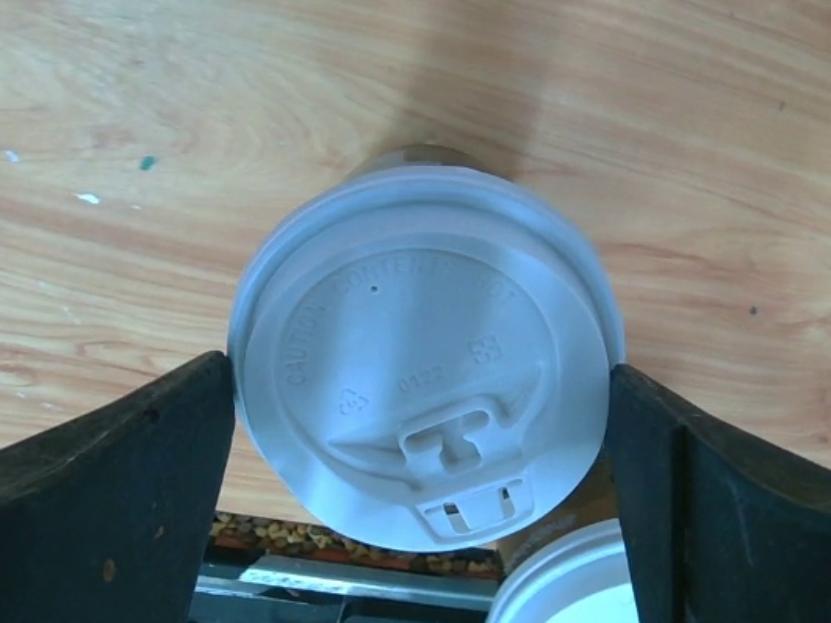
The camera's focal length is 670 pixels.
**Can the hand, opened 4.4 cm, get around the white lid located at column 429, row 343?**
No.

**Along the viewing direction, how far away is the white lid located at column 429, row 343?**
14 cm.

